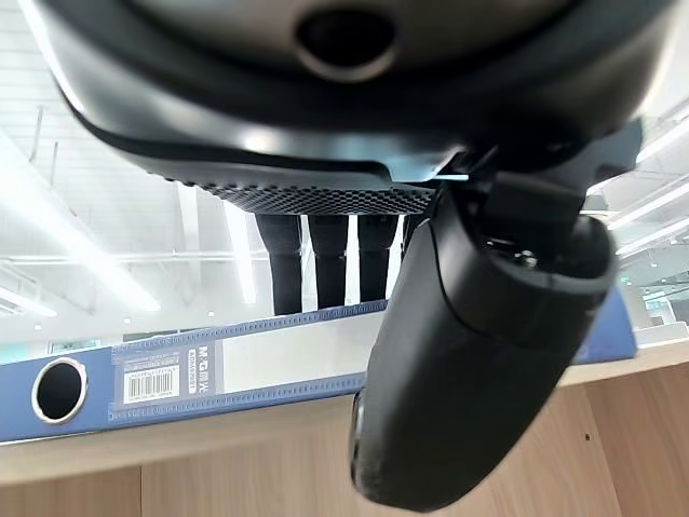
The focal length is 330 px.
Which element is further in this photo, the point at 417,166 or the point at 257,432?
the point at 257,432

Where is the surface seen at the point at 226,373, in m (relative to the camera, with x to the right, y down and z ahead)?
(-0.041, 0.040, 0.114)

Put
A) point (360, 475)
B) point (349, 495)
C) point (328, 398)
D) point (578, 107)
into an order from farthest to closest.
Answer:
point (349, 495) > point (328, 398) > point (360, 475) > point (578, 107)

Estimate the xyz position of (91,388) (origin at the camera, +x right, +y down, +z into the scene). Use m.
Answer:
(-0.092, 0.047, 0.121)

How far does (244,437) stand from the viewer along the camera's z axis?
11.8 cm

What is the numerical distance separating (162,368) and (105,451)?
4.2 centimetres

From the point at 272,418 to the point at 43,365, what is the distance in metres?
0.092

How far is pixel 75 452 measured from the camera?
0.411ft

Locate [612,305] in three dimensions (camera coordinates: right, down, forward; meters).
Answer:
(0.104, 0.018, 0.121)

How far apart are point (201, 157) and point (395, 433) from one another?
0.235 ft

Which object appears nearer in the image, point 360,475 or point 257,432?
point 360,475

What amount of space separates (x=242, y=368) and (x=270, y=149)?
8.1cm

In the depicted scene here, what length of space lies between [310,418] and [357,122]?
9.7 cm

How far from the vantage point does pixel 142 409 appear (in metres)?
0.118

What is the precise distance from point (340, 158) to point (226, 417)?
10.0 centimetres

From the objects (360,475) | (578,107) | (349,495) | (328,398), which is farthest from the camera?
(349,495)

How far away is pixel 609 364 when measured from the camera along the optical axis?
0.403 ft

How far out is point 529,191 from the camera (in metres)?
0.054

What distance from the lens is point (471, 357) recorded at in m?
0.061

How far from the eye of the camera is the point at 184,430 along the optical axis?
11.8 centimetres

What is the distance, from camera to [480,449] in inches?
2.76

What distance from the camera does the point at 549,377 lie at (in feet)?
0.194

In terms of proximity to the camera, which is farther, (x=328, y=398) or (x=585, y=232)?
(x=328, y=398)
